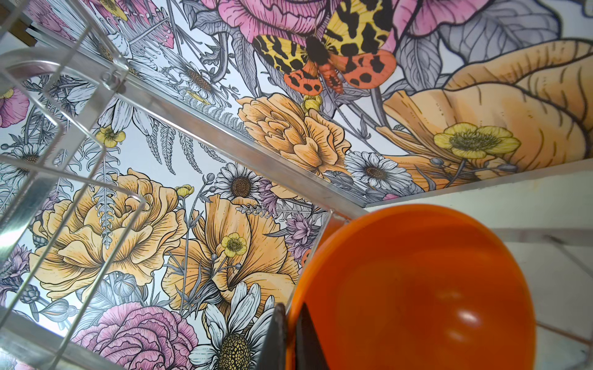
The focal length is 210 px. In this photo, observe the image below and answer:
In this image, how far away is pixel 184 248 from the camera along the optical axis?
525mm

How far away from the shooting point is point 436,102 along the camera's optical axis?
190 mm

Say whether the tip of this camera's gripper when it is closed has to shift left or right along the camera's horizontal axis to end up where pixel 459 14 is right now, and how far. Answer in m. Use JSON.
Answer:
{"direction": "right", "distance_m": 0.105}

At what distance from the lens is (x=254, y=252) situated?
541 mm

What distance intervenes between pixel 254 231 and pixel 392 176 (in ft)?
1.156

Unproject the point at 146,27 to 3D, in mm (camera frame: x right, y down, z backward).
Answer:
(-220, -242, -317)

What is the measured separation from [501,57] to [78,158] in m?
0.779

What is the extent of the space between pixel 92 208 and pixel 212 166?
0.302m

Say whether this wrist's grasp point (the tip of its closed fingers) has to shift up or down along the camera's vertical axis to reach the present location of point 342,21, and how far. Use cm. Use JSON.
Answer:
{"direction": "up", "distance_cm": 18.2}

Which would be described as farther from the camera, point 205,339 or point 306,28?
point 205,339

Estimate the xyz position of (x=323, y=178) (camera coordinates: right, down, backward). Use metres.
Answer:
(0.087, -0.042, -0.546)

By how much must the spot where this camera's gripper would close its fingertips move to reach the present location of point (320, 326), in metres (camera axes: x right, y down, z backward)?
(0.016, 0.009, -0.007)

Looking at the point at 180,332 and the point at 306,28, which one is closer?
the point at 306,28

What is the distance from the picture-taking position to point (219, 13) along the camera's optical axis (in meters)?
0.223

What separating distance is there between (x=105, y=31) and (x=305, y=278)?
58.3cm

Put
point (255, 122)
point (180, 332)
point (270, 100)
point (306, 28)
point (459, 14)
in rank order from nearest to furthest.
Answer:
1. point (459, 14)
2. point (306, 28)
3. point (270, 100)
4. point (255, 122)
5. point (180, 332)

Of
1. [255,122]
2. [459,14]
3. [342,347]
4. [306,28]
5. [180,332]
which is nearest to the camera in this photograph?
[342,347]

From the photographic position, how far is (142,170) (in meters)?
0.537

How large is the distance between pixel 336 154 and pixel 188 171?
391 millimetres

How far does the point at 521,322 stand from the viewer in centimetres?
9.6

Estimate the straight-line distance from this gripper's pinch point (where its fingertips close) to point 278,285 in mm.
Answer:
474

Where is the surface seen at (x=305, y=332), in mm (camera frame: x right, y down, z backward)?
(5, 44, -71)

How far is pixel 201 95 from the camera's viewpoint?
0.444 m

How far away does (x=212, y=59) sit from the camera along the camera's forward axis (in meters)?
0.306

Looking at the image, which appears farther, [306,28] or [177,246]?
[177,246]

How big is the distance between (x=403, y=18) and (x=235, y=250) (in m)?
0.515

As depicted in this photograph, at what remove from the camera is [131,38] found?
37.1 centimetres
